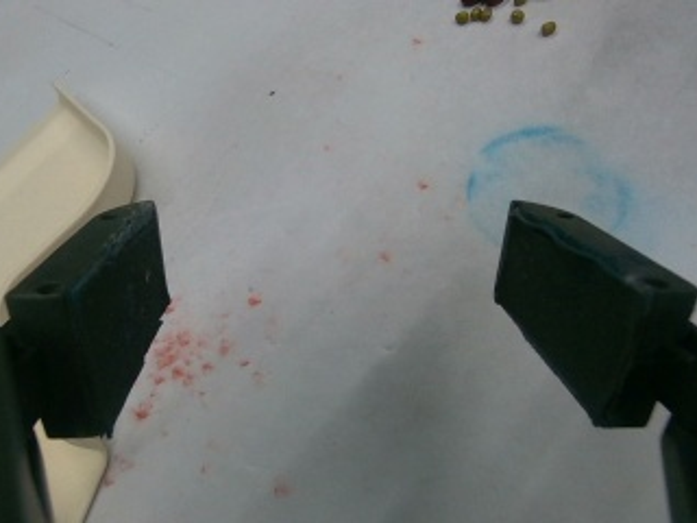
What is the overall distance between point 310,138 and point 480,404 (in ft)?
0.374

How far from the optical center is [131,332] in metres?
0.088

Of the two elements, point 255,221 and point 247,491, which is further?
point 255,221

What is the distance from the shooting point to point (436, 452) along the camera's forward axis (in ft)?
0.408

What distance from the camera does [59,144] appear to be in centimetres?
21.7

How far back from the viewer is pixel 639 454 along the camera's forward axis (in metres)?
0.116

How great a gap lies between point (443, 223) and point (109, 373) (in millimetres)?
109

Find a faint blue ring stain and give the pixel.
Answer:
(549, 188)

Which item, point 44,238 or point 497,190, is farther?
point 44,238

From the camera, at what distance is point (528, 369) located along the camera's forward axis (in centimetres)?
12.9

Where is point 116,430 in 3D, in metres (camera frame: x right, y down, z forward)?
(-0.075, 0.054, 0.145)

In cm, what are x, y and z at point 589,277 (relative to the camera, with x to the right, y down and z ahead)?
(4.0, 0.3, 8.3)

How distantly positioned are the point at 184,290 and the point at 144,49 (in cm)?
15.3

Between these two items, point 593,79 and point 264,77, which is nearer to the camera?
point 593,79

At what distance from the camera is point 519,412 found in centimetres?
12.5

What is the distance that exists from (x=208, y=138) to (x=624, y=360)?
0.173m

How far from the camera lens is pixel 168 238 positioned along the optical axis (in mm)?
178

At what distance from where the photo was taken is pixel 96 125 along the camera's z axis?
0.189 m
